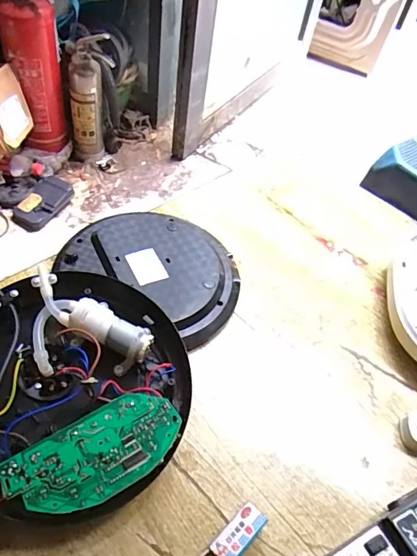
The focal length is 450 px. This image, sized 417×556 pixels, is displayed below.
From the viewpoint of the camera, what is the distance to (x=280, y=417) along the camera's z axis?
440 mm

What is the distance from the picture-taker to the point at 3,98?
42.97 inches

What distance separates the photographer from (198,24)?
1.256 m

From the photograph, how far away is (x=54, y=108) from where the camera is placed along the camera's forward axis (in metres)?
1.270

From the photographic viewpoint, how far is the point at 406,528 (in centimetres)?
34.2

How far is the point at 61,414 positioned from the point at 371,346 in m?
0.336

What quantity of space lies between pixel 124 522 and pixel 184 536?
50mm

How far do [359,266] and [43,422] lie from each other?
42.3 centimetres

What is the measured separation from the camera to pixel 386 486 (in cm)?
40.5

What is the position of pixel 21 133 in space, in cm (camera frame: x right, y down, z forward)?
(-49.1, -37.5, 114.2)

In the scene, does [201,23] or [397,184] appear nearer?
[397,184]

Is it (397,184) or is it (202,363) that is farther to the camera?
(397,184)

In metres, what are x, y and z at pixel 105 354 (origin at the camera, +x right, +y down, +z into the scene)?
(-0.096, 0.072, 0.405)

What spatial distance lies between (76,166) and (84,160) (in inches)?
1.40

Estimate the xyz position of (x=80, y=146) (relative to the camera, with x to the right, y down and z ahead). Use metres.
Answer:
(-0.394, -0.395, 1.346)

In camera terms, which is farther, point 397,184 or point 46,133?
point 46,133

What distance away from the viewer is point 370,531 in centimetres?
34.4

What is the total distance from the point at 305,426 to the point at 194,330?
0.143 meters

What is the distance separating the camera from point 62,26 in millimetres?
1238

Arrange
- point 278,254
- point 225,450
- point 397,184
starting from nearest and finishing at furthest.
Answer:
1. point 225,450
2. point 278,254
3. point 397,184

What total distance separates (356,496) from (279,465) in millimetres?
68

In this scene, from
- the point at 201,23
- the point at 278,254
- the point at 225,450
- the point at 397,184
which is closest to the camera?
the point at 225,450

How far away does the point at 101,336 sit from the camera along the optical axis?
397 mm
